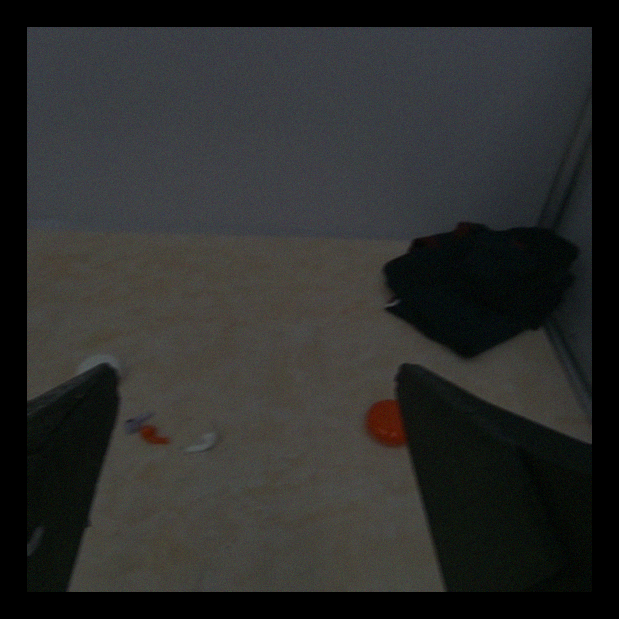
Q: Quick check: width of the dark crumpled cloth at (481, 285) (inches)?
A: 8.3
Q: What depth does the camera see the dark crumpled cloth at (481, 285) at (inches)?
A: 21.7
